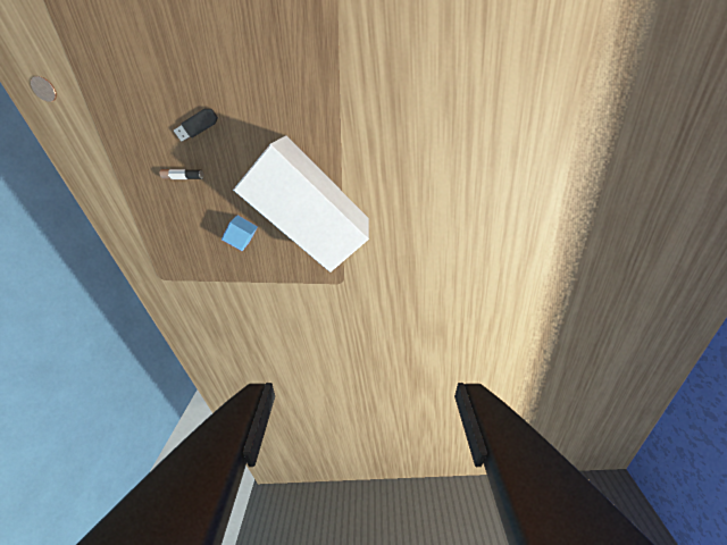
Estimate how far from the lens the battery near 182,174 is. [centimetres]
Roughly 33 centimetres
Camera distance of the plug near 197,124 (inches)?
Roughly 12 inches
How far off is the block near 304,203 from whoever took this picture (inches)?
Roughly 11 inches
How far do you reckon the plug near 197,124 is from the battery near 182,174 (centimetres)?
Roughly 6 centimetres
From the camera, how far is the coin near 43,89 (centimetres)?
Roughly 30 centimetres
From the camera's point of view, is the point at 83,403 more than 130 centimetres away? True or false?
False
